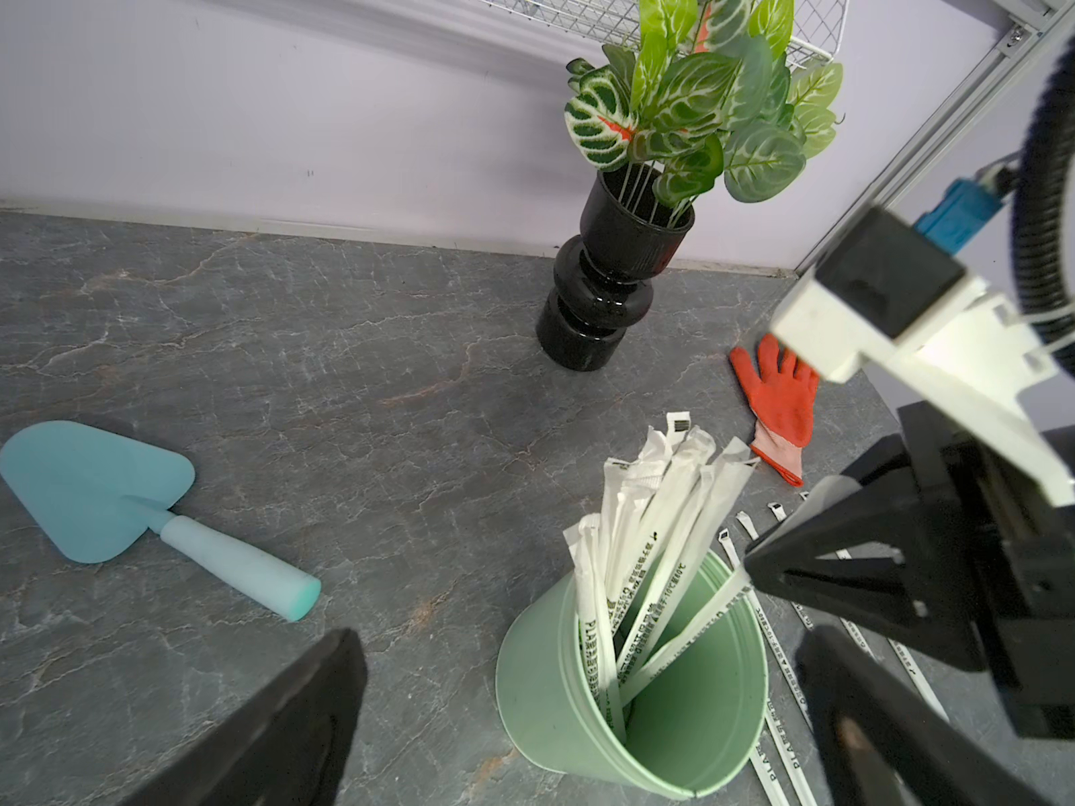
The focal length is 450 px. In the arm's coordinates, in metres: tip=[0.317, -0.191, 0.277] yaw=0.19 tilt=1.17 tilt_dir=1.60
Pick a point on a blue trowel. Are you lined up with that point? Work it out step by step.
Blue trowel: pixel (99, 485)
Where the gripper would land if lowered straight down: (425, 736)
Gap right in the picture ≈ -0.228 m
Gap up in the picture ≈ 0.118 m
Picture right, in the arm's axes = (cos(yaw), sin(yaw)) = (cos(0.19), sin(0.19)) = (0.982, 0.189)
Picture up, in the arm's axes = (-sin(yaw), cos(yaw)) = (-0.189, 0.982)
Move = gap right * picture right + gap up * picture up = -0.228 * (0.982, 0.189) + 0.118 * (-0.189, 0.982) = (-0.246, 0.073) m
Target = tip + move = (0.317, -0.191) + (-0.246, 0.073) = (0.071, -0.118) m
Length of the move = sqrt((-0.246)^2 + 0.073^2) = 0.257 m
Lined up (within 0.02 m)? 0.257 >= 0.02, so no
